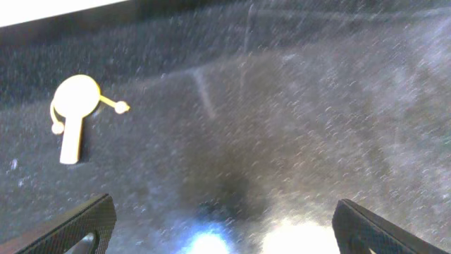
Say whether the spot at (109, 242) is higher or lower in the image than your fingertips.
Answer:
lower
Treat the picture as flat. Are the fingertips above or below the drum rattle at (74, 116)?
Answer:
below
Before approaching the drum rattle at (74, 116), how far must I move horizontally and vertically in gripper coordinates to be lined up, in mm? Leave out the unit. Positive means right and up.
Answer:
(-177, -39)
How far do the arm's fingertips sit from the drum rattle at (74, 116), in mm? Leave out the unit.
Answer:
244
